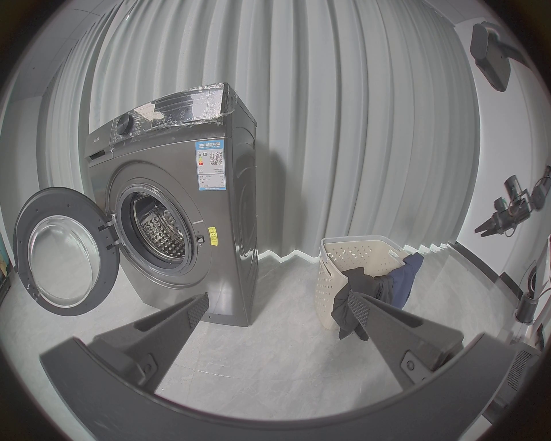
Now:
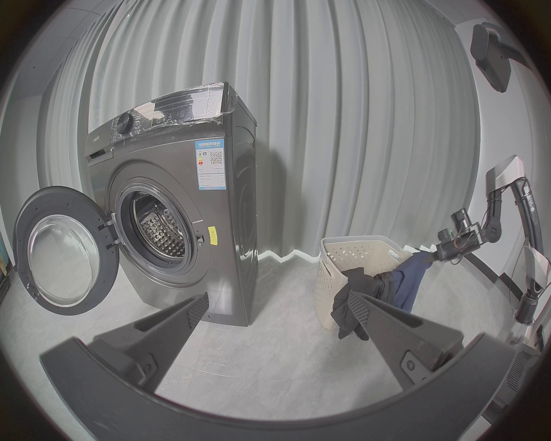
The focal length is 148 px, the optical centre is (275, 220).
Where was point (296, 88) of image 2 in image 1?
[295, 89]
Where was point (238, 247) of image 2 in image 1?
[238, 247]
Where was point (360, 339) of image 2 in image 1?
[360, 339]
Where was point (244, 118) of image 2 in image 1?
[244, 119]
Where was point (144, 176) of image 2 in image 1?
[144, 177]
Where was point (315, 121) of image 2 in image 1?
[315, 121]
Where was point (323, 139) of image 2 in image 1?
[323, 139]
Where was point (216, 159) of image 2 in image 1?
[216, 159]
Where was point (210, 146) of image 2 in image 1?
[210, 147]
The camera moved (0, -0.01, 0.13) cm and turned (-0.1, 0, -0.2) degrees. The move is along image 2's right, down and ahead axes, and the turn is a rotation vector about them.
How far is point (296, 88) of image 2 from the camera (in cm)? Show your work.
Match in image 1: (295, 89)
Lens distortion: too large to triangulate
Depth by eye ≈ 62.9 cm
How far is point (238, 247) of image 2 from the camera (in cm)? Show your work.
Match in image 1: (238, 247)
Lens distortion: small
Without the rotation = (238, 247) rotated by (0.1, 0, 0.2) degrees = (238, 247)
Shift in x = 238 - 238 = 0 px, too small to triangulate
Depth by eye ≈ 41.0 cm
